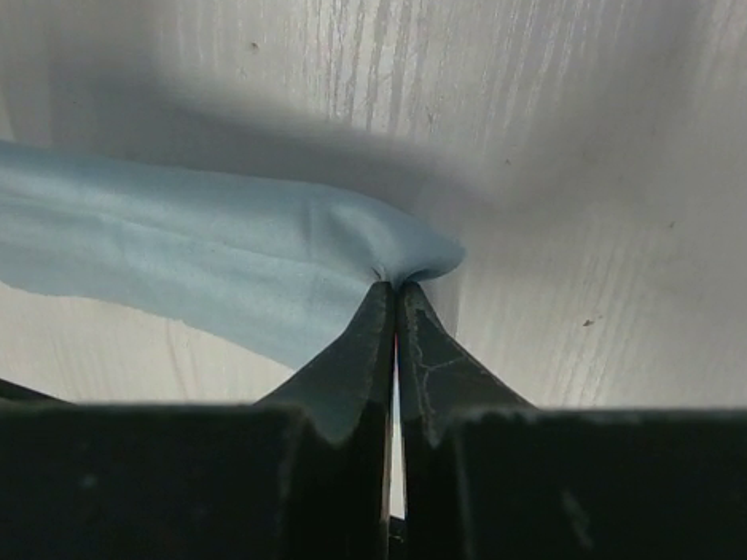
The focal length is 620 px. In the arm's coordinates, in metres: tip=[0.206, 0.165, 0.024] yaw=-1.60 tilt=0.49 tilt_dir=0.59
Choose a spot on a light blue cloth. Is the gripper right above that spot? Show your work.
Light blue cloth: at (265, 264)
Going straight down, the gripper lands at: (418, 255)
Offset right in the image ~ -0.038 m
Offset up in the image ~ -0.002 m
Image right, in the arm's axes = (cos(yaw), sin(yaw)) = (cos(-1.60), sin(-1.60)) = (-0.029, -1.000)
Image up, in the arm's axes = (-sin(yaw), cos(yaw)) = (1.000, -0.029)
Move = offset right * image right + offset up * image up = -0.038 * (-0.029, -1.000) + (-0.002) * (1.000, -0.029) = (-0.001, 0.038) m
Target = tip + move = (0.206, 0.165) + (-0.001, 0.038) = (0.205, 0.203) m
Distance to move = sqrt((-0.001)**2 + 0.038**2) = 0.038 m
Lined up (within 0.02 m)? 0.038 >= 0.02, so no
